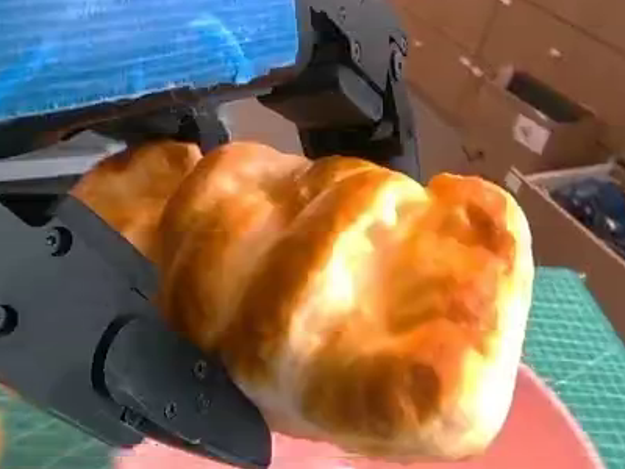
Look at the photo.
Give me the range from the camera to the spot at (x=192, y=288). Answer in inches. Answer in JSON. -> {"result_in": 5.1}
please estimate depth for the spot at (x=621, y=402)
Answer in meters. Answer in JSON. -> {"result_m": 0.433}
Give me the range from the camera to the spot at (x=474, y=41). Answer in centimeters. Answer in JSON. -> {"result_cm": 223.6}
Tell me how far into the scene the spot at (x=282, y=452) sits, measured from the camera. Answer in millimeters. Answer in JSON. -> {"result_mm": 331}
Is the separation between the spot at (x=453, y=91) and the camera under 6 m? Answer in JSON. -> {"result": true}
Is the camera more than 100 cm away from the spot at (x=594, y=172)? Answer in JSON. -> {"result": true}
